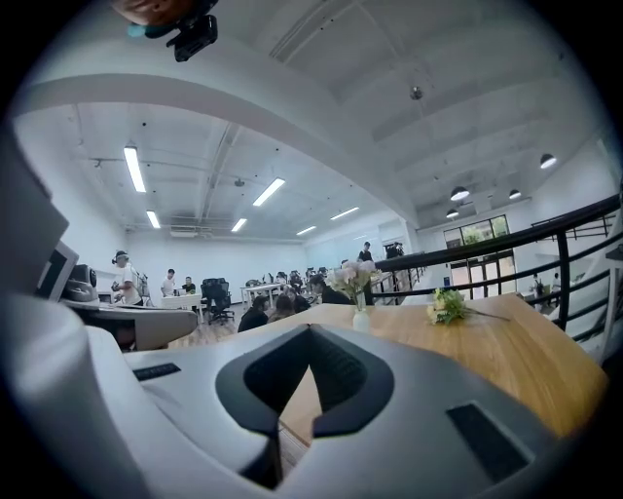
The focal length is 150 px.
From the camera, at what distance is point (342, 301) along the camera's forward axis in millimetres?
1610

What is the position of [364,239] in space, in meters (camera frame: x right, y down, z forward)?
(1.817, -0.342, 4.787)

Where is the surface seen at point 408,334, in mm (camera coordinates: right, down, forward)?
(331, 289, 404)

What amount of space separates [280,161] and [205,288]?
3267 millimetres

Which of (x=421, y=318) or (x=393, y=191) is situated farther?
(x=393, y=191)

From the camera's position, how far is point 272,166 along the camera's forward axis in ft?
9.83

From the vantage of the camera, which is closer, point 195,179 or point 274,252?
point 195,179

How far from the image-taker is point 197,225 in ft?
13.98

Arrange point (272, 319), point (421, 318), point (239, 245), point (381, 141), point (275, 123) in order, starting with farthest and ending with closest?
point (239, 245), point (381, 141), point (272, 319), point (275, 123), point (421, 318)

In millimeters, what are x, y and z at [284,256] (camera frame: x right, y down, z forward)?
(-1094, 312, 6127)

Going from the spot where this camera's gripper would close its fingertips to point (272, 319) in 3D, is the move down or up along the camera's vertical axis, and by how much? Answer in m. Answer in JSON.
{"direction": "down", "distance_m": 0.675}

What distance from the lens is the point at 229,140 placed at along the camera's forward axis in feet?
6.25

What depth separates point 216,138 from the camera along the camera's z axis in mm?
1801

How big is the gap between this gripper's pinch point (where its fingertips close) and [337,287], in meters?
0.44

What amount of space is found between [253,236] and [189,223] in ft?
7.80

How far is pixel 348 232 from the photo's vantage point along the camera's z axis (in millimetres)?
5133

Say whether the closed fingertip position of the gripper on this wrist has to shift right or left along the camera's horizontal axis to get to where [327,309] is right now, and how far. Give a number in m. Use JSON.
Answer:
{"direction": "right", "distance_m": 0.122}

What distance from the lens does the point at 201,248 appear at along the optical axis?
15.077 feet

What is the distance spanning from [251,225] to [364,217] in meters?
4.25

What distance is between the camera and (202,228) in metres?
4.38

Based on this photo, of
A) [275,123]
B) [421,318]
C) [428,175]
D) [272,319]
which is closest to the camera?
[421,318]

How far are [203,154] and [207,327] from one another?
11.187 feet

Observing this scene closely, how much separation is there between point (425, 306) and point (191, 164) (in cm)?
372.3

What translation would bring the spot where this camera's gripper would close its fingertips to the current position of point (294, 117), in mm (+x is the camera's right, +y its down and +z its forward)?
(-118, -1070, 800)

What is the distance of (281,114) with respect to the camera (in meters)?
0.82

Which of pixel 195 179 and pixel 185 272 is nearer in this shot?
pixel 195 179

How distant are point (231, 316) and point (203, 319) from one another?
2.437ft
